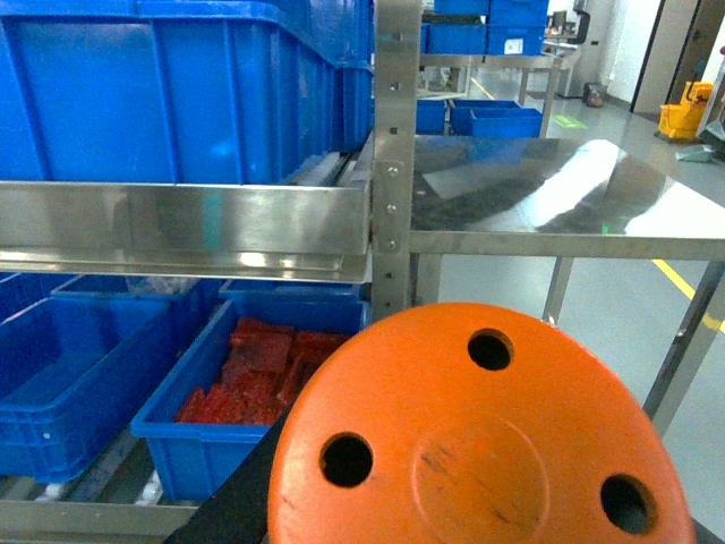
<question>I'm checking: point x=153, y=354 further than 170 cm from the camera?</question>
<answer>no</answer>
<question>Checking: how far is point x=514, y=195 from my camera right now? [centimeters] Reply in plain English.</question>
<answer>It's about 81.9 cm away.</answer>
<question>Please tell me the depth of point x=95, y=483 as seen from the camera. [centimeters] Reply in plain English.</question>
<answer>I'd say 77.3 cm.</answer>
<question>Can you estimate how far point x=18, y=184 is from point x=343, y=364? [centimeters] Reply in plain English.</question>
<answer>Just about 49.9 cm.</answer>
<question>I'd like to know the distance between point x=704, y=217 and point x=233, y=326. [centimeters] Reply in plain English.</question>
<answer>Looks like 97.8 cm.</answer>
<question>Point x=343, y=364 closer than point x=233, y=326?</question>
<answer>yes</answer>
